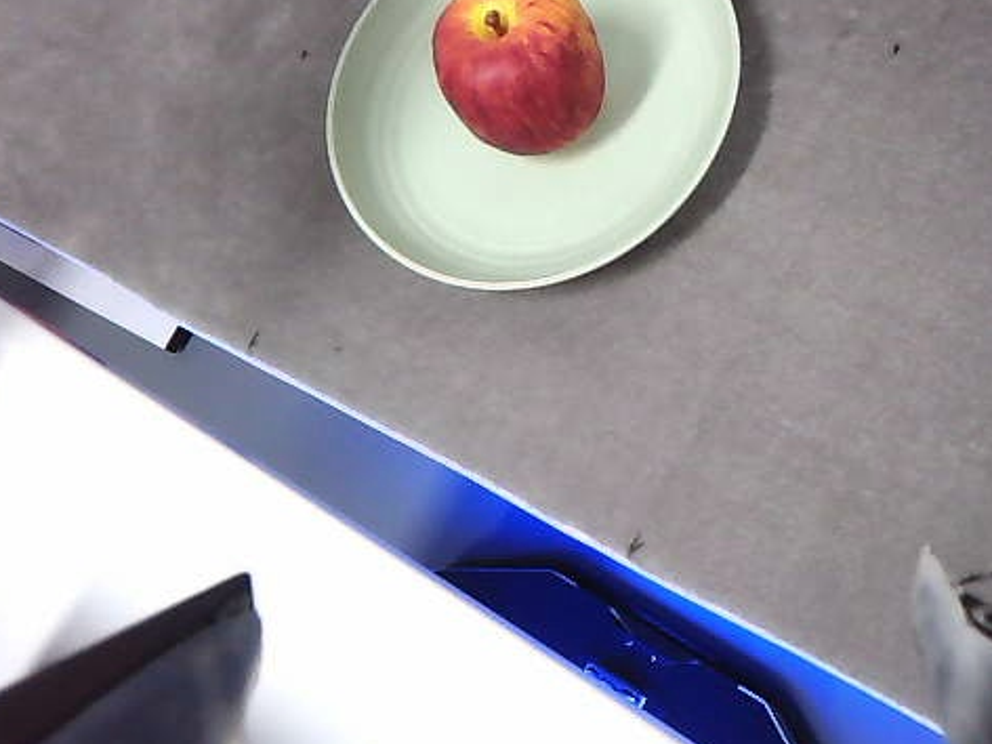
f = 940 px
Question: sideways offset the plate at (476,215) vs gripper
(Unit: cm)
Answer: left 5.7 cm

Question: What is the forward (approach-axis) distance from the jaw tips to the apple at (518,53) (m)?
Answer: approx. 0.298 m

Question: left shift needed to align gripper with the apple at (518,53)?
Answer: yes

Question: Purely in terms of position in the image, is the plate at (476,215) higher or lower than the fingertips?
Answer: higher

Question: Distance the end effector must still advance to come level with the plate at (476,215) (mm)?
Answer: approx. 342 mm

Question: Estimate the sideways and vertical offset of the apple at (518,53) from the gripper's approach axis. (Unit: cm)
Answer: left 3.1 cm / up 7.1 cm

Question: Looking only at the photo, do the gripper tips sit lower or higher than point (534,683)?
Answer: higher

